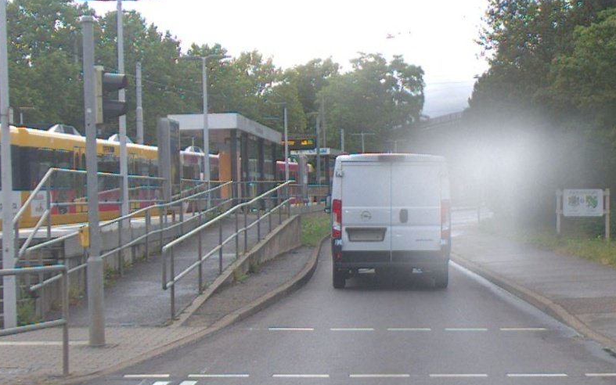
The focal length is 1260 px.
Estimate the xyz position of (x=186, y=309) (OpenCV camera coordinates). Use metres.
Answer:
(-1.52, 1.41, 16.15)

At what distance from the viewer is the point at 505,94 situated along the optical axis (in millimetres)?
43036

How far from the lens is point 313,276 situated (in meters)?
23.7

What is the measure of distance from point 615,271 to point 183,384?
41.2 feet

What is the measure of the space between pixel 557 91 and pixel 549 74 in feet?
3.80

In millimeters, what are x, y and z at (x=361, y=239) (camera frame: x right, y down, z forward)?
(867, 730, 20618)

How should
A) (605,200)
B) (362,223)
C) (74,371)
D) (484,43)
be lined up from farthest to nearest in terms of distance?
(484,43) → (605,200) → (362,223) → (74,371)

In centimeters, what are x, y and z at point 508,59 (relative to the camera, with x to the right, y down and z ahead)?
(693, -438, 4330)

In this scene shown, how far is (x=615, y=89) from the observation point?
32081 mm

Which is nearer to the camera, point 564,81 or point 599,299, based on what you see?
point 599,299

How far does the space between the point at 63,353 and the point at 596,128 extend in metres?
22.4

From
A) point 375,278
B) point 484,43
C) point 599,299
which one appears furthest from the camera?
point 484,43

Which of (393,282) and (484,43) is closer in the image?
(393,282)

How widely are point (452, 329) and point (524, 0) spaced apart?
29186 millimetres

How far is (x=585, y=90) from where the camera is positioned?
32898 mm

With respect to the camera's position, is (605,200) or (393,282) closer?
(393,282)

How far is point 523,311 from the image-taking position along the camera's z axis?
16.4 meters

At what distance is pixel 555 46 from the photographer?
39.9m

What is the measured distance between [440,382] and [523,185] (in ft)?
112

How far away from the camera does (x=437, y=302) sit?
706 inches

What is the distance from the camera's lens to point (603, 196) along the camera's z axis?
31.3m

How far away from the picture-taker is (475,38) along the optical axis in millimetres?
42446

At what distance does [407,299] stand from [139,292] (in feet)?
12.5
